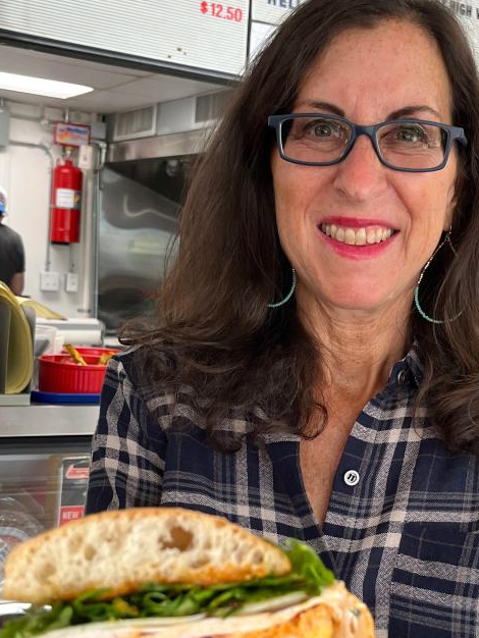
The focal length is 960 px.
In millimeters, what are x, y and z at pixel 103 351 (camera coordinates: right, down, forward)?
(-438, 107, 3143)

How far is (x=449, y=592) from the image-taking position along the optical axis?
1.22 metres

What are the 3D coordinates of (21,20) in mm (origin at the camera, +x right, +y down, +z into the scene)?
(-589, -809, 2732)

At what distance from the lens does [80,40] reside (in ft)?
9.32

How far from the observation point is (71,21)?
2.82m

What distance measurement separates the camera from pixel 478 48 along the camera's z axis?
342 centimetres

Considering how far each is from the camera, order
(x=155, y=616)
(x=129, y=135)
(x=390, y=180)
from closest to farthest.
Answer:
(x=155, y=616) → (x=390, y=180) → (x=129, y=135)

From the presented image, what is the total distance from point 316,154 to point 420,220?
0.17m

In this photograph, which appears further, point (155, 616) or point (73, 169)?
point (73, 169)

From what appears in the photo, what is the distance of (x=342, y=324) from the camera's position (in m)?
1.39

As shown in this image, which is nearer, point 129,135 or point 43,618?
point 43,618

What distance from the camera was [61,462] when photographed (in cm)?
291

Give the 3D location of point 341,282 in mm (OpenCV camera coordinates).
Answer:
(136, -47, 1266)

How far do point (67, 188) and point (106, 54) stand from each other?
8.75ft

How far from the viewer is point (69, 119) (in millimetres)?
5445

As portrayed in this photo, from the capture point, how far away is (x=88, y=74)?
12.2ft

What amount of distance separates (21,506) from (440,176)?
198 cm

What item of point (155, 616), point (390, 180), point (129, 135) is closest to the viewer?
point (155, 616)

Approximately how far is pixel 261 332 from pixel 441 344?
0.27 m

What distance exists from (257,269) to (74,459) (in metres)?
1.61

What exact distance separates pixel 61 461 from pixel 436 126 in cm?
191

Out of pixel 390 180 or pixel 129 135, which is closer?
pixel 390 180

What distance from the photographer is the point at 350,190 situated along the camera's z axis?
1.25 metres
